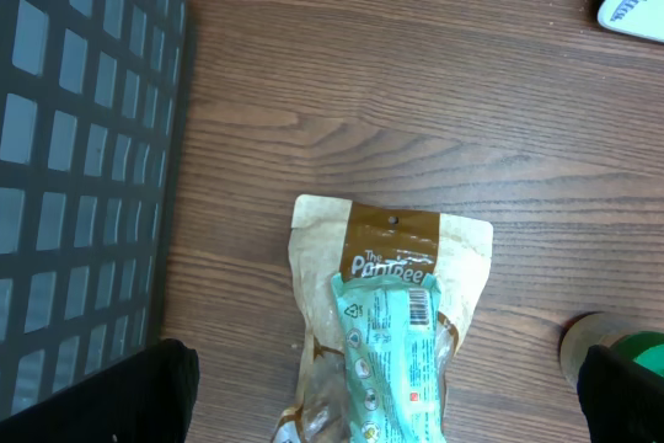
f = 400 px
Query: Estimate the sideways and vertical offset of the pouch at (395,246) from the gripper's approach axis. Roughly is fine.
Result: 1 centimeter to the right; 7 centimeters down.
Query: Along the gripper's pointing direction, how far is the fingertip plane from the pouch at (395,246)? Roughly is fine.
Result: 18 centimeters.
